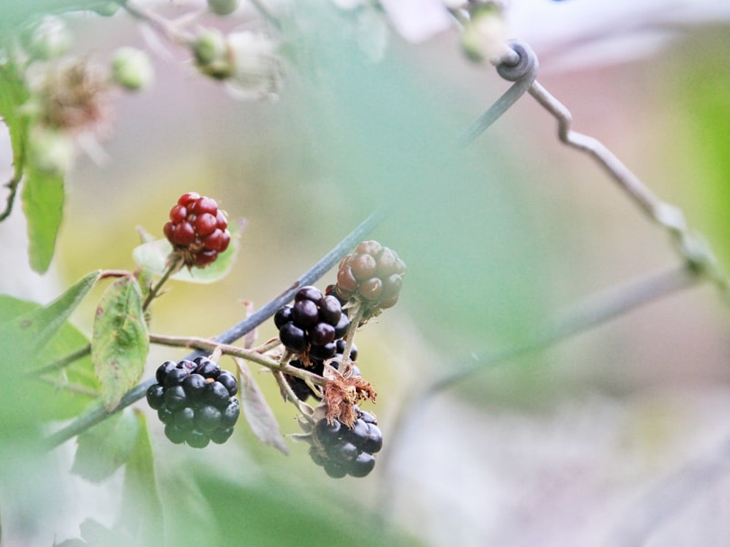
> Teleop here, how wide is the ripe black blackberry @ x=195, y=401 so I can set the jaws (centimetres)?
1.6
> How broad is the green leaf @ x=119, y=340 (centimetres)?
1.1
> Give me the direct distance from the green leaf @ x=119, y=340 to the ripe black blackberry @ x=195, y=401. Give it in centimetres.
2.2
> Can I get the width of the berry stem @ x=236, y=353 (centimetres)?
0.2
